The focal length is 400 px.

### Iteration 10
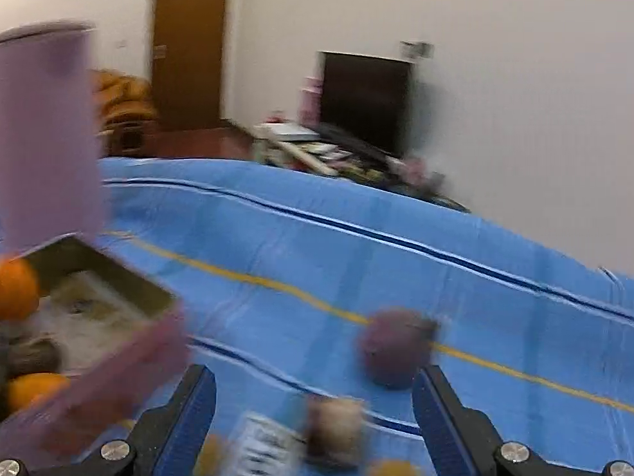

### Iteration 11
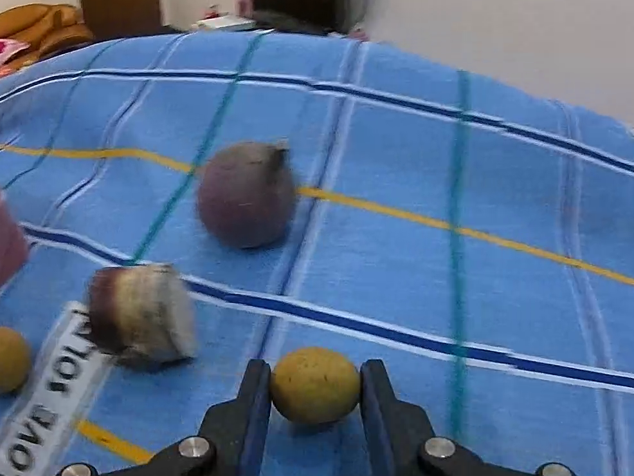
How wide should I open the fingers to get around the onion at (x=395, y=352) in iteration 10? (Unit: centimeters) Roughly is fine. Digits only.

5

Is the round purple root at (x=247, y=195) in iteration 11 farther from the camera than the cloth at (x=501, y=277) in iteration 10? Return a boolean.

false

